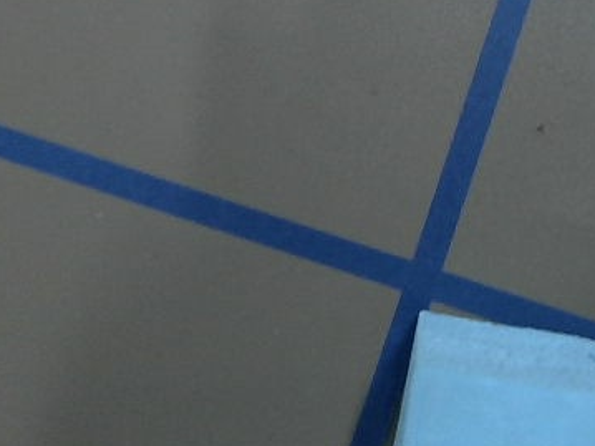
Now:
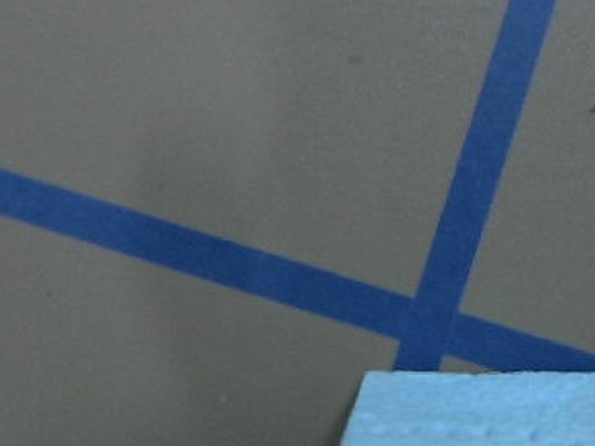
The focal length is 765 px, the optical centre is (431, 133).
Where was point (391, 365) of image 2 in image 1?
[396, 308]
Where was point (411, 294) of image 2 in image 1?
[410, 257]
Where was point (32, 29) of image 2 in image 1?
[148, 69]
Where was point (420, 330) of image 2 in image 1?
[416, 283]
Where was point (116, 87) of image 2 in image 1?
[206, 110]
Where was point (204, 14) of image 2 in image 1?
[268, 60]
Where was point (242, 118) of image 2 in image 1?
[293, 133]
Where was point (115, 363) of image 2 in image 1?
[201, 304]
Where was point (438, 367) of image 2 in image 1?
[428, 309]
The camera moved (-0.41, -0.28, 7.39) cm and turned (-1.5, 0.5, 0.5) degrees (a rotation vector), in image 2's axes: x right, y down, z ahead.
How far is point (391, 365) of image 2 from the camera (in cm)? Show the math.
Match in image 1: (396, 308)
Lens distortion: small
With the camera's turn undone = (396, 308) rotated by (1.5, -0.5, -0.5) degrees = (391, 287)
Disparity in y = 287 − 365 = -78 px
Pixels from centre = 287 − 133 = 154 px
Depth = (focal length × move down − pixels from centre × move ahead) ÷ disparity = (765 × (-0.28) − 154 × 7.39) ÷ (-78) = (-214.2 − 1138.06) ÷ (-78) = -1352.26 ÷ (-78) = 17.3 cm
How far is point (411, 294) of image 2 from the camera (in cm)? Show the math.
Match in image 1: (410, 257)
Lens distortion: small
With the camera's turn undone = (410, 257) rotated by (1.5, -0.5, -0.5) degrees = (404, 237)
Disparity in y = 237 − 294 = -57 px
Pixels from centre = 237 − 133 = 104 px
Depth = (focal length × move down − pixels from centre × move ahead) ÷ disparity = (765 × (-0.28) − 104 × 7.39) ÷ (-57) = (-214.2 − 768.56) ÷ (-57) = -982.76 ÷ (-57) = 17.2 cm
